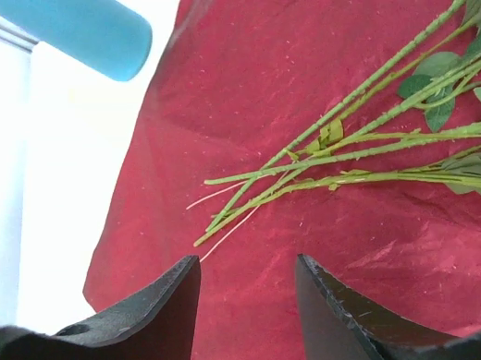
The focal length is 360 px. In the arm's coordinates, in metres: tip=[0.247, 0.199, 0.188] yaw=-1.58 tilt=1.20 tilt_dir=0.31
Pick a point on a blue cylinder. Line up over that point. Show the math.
Blue cylinder: at (100, 32)
Going straight down, the gripper lands at: (386, 277)
Gap right in the picture: about -0.298 m
Gap up in the picture: about 0.313 m
Picture right, in the arm's axes = (cos(yaw), sin(yaw)) = (cos(-1.58), sin(-1.58)) = (-0.009, -1.000)
Picture up, in the arm's axes = (-sin(yaw), cos(yaw)) = (1.000, -0.009)
Move = gap right * picture right + gap up * picture up = -0.298 * (-0.009, -1.000) + 0.313 * (1.000, -0.009) = (0.316, 0.295) m
New position = tip + move = (0.247, 0.199) + (0.316, 0.295) = (0.563, 0.494) m
Distance to move = sqrt(0.316^2 + 0.295^2) = 0.432 m
Lined up before the move (within 0.02 m)? 0.432 >= 0.02, so no
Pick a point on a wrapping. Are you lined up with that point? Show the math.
Wrapping: at (250, 71)
Going straight down, the gripper lands at: (386, 277)
Gap right in the picture: about -0.119 m
Gap up in the picture: about 0.219 m
Picture right, in the arm's axes = (cos(yaw), sin(yaw)) = (cos(-1.58), sin(-1.58)) = (-0.009, -1.000)
Picture up, in the arm's axes = (-sin(yaw), cos(yaw)) = (1.000, -0.009)
Move = gap right * picture right + gap up * picture up = -0.119 * (-0.009, -1.000) + 0.219 * (1.000, -0.009) = (0.220, 0.117) m
New position = tip + move = (0.247, 0.199) + (0.220, 0.117) = (0.467, 0.316) m
Distance to move = sqrt(0.220^2 + 0.117^2) = 0.249 m
Lined up (within 0.02 m)? 0.249 >= 0.02, so no
